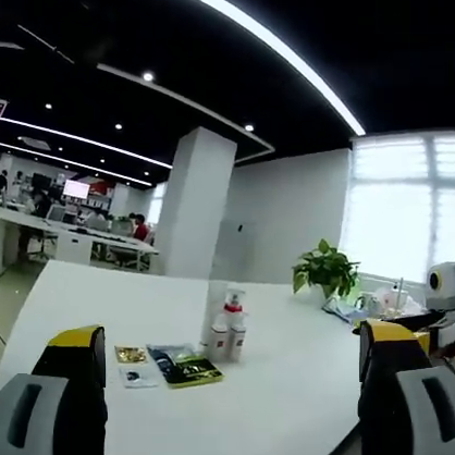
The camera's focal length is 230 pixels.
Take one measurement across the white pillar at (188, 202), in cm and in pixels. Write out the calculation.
Real size ~ 93.1 cm
Edge pixels: (162, 196), (223, 210)
Apparent size = sqrt((223 - 162)**2 + (210 - 196)**2) = 63 px
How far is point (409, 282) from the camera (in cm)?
176.8
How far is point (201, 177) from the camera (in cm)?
311.4
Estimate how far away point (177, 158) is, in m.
3.365
